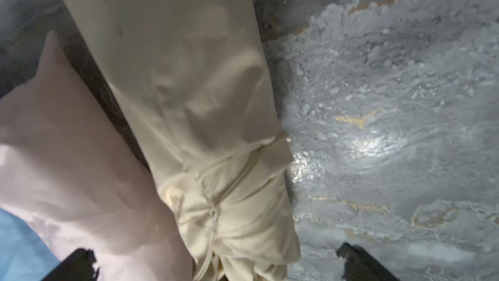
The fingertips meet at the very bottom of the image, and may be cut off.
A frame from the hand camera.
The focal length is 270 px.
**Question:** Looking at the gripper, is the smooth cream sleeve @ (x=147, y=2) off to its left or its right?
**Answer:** To center on the smooth cream sleeve @ (x=147, y=2), the arm must translate left.

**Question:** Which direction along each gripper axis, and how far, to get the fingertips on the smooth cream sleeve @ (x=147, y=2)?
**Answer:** The hand-frame displacement from the fingertips to the smooth cream sleeve @ (x=147, y=2) is 2.1cm to the left, 8.0cm up and 1.5cm forward.

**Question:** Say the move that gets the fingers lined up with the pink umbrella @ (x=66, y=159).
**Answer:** To aim the arm at the pink umbrella @ (x=66, y=159), jog it 7.1cm to the left and 1.6cm up.

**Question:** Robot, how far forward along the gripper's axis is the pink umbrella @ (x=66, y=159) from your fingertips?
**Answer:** The forward distance from the fingertips along the gripper's axis to the pink umbrella @ (x=66, y=159) is 3.6cm.

